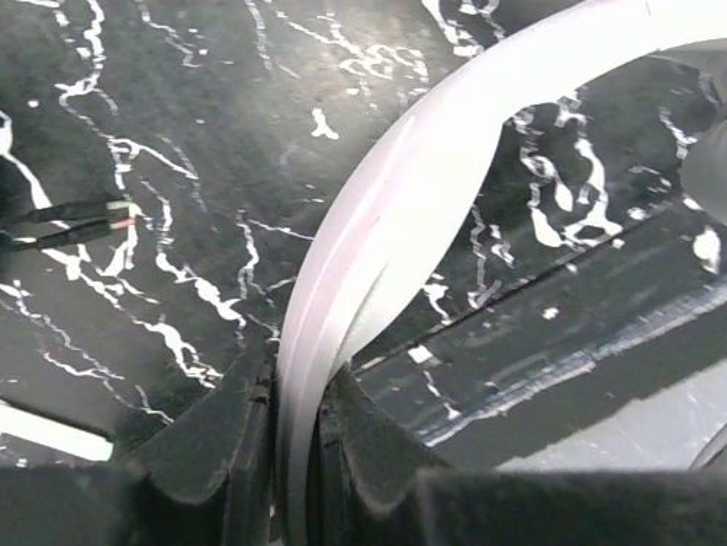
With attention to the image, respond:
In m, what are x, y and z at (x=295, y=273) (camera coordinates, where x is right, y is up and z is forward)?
(-0.035, 0.000, 0.317)

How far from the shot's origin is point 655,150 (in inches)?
12.54

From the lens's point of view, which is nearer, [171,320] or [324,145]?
[324,145]

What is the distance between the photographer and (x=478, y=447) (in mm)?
402

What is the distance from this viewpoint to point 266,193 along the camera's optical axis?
0.961 feet

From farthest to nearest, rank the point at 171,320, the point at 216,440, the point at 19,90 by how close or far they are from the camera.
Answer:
the point at 171,320
the point at 19,90
the point at 216,440

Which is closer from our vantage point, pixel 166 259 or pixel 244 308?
pixel 166 259

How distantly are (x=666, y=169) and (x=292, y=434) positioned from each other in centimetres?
28.4

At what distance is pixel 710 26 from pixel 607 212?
9.56 inches

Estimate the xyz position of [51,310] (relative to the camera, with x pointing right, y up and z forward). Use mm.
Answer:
(-157, -19, 302)

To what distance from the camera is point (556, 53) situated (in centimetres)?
10.1

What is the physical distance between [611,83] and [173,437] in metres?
0.278

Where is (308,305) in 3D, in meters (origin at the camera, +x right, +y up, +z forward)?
(-0.009, -0.005, 0.103)

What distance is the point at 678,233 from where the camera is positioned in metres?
0.348

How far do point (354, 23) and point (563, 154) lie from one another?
12.0cm

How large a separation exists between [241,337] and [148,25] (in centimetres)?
16.1

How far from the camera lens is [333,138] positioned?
286 mm

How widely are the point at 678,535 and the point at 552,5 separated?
28.0 cm

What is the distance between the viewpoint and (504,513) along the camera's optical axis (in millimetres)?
33

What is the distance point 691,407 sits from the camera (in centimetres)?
41.8

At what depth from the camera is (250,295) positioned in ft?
1.047

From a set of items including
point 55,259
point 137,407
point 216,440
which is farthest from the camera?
point 137,407

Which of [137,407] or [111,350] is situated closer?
[111,350]
